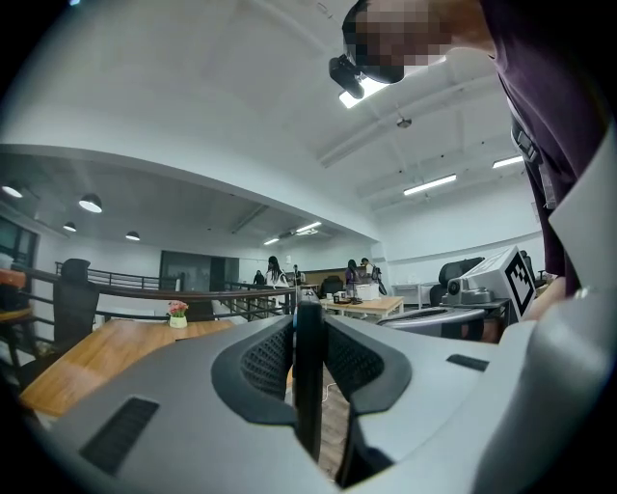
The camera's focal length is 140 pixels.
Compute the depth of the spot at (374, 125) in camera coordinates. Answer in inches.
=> approximately 81.8in
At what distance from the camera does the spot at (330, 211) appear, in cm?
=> approximately 292.4cm
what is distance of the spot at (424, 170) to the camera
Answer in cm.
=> approximately 298.6cm
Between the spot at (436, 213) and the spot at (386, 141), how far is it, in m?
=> approximately 2.859m
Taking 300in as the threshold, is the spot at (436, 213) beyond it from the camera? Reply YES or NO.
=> NO
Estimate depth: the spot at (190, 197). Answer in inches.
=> approximately 143.4in
